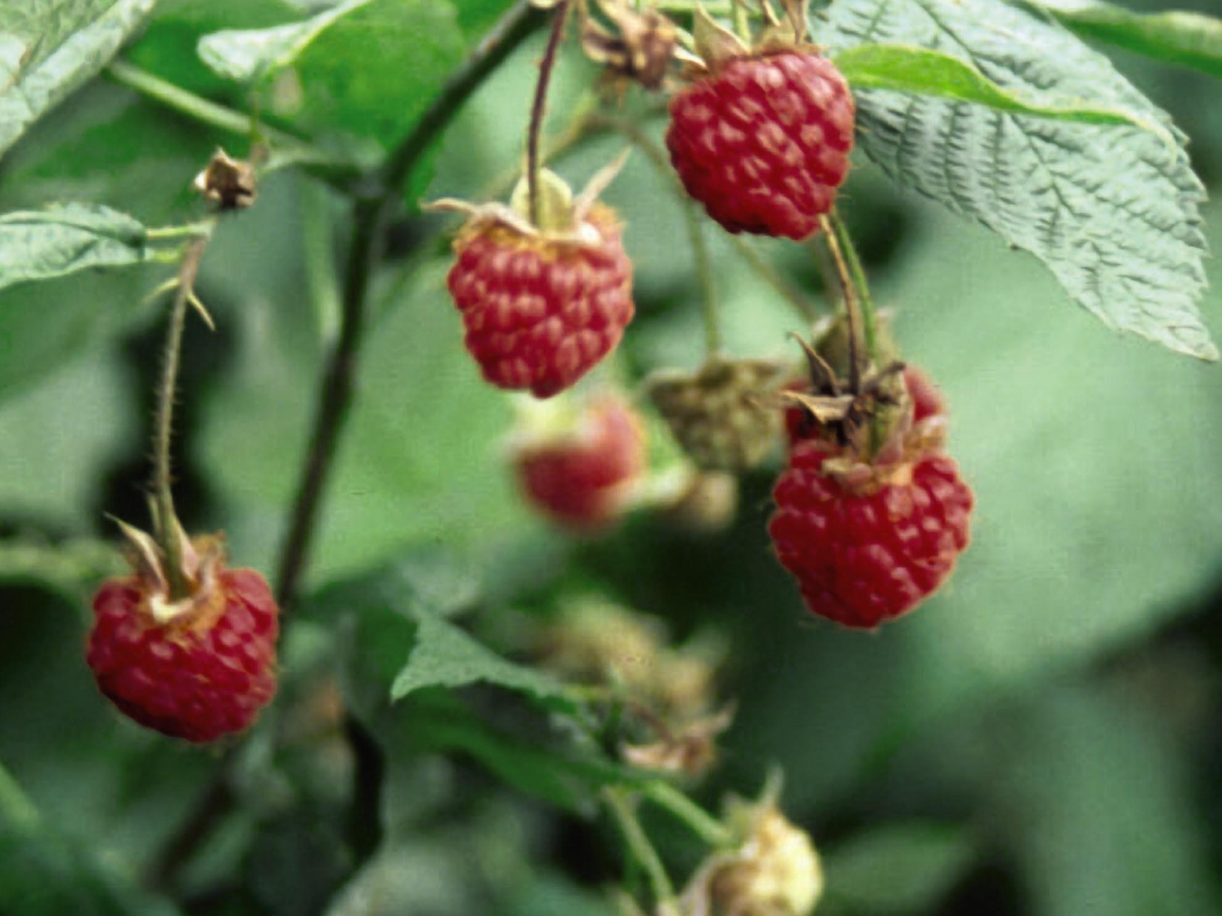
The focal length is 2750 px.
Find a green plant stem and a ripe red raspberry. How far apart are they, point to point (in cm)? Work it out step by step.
Green plant stem: pixel (853, 298), depth ≈ 24.4 cm
Ripe red raspberry: pixel (541, 294), depth ≈ 23.1 cm
Offset across the image ≈ 2.8 cm
Depth offset = 24.4 - 23.1 = 1.3 cm
Distance = √(offset across the image² + depth offset²) = √(2.8² + 1.3²) = 3.1 cm
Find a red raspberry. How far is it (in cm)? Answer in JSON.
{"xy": [868, 531], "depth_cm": 24.2}
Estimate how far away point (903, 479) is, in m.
0.246
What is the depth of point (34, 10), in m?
0.219
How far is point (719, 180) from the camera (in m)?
0.222
